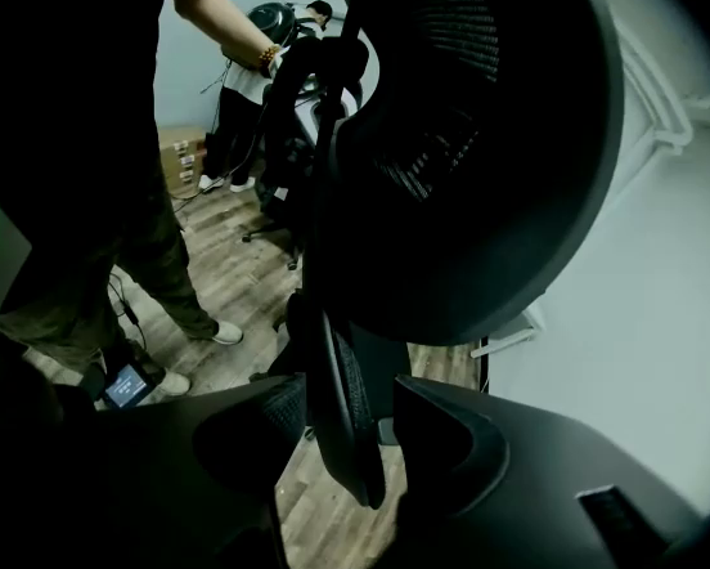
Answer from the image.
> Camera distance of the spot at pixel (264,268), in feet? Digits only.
4
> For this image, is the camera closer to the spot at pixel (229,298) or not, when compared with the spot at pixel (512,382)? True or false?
true
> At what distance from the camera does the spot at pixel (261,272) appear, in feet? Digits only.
4
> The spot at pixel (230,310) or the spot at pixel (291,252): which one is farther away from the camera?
spot at pixel (291,252)
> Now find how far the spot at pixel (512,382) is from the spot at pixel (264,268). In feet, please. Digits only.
7
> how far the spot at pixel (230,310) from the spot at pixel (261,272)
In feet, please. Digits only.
1
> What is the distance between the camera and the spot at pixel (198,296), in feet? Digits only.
3
